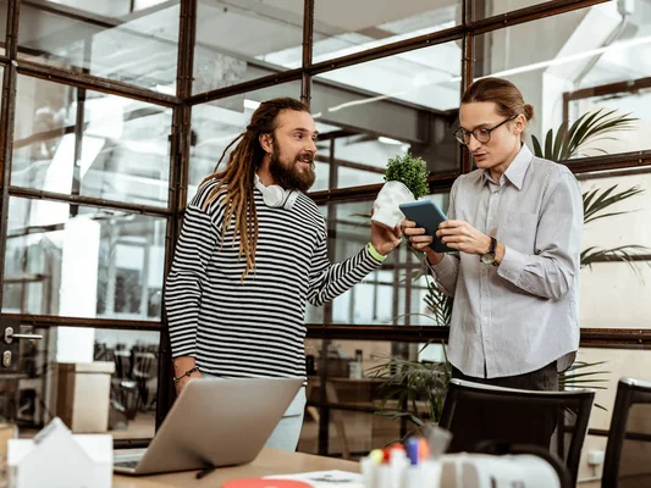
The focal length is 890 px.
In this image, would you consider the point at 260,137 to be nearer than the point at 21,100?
Yes

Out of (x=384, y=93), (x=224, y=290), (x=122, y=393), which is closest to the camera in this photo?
(x=224, y=290)

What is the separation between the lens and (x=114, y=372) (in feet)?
14.0

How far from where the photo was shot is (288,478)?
1527 mm

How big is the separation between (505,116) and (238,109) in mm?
2083

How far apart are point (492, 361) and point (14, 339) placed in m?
2.39

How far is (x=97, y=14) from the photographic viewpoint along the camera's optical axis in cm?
433

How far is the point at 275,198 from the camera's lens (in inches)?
107

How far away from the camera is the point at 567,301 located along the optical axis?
7.88 ft

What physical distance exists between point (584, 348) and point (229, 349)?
3.73ft

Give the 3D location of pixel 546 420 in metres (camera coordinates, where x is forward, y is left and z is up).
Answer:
(1.79, -0.45, -0.36)

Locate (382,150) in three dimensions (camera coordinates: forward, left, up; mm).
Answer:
(3569, -230, 375)

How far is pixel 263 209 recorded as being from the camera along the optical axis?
2722 mm

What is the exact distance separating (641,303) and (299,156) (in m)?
1.14

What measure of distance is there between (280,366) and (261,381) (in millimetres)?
1048

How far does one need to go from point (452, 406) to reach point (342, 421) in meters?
1.84

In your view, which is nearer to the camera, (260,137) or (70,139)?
(260,137)

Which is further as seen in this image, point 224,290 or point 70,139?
point 70,139

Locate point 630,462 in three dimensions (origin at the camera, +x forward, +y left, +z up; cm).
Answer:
(159, -55, -39)

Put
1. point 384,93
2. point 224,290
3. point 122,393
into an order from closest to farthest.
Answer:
point 224,290 < point 384,93 < point 122,393

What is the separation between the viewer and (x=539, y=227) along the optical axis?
2396 mm

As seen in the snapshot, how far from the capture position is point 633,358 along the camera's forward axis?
8.99 feet

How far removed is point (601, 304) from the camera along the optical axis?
2818 millimetres
